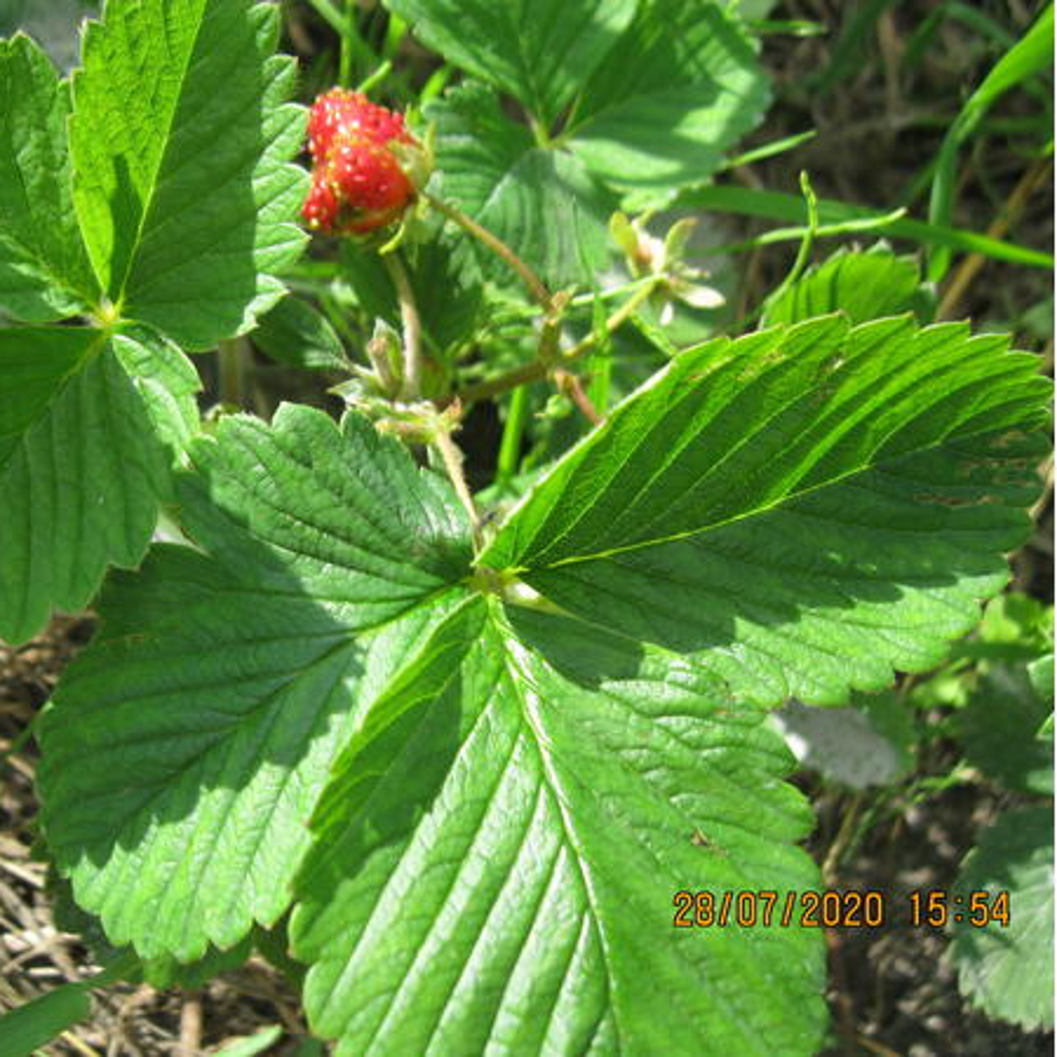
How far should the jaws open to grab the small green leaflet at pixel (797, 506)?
Around 0.038 m
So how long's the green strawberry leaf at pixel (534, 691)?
Around 0.106 m
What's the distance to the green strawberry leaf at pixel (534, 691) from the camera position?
Around 0.194 m
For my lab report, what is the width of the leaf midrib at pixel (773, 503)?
Around 0.001 m
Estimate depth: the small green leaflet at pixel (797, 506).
Around 0.200 m
